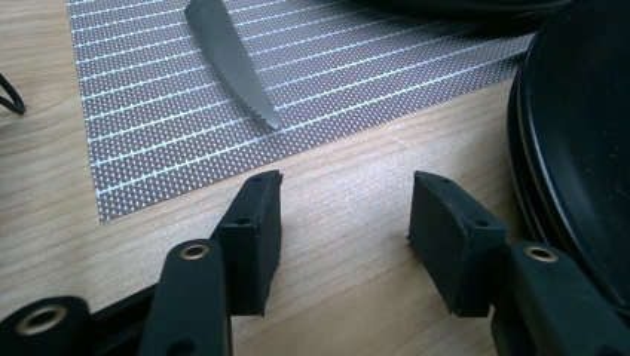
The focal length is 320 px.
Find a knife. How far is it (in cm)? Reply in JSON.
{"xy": [231, 63], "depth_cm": 14.2}
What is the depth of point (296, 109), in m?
0.138
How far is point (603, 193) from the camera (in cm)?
9.7
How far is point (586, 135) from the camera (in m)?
0.107
